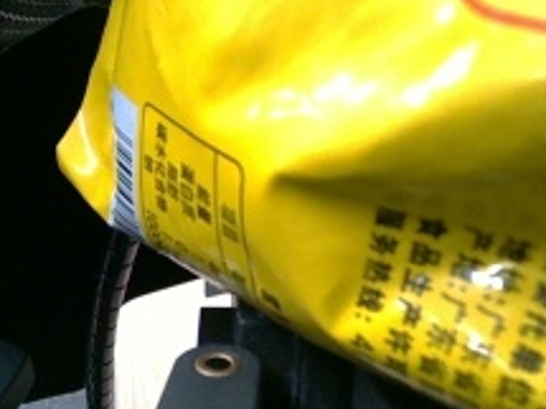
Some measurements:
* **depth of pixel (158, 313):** 41 cm
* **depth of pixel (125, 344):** 38 cm
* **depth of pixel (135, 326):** 40 cm
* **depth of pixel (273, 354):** 8 cm
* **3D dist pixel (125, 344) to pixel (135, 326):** 2 cm
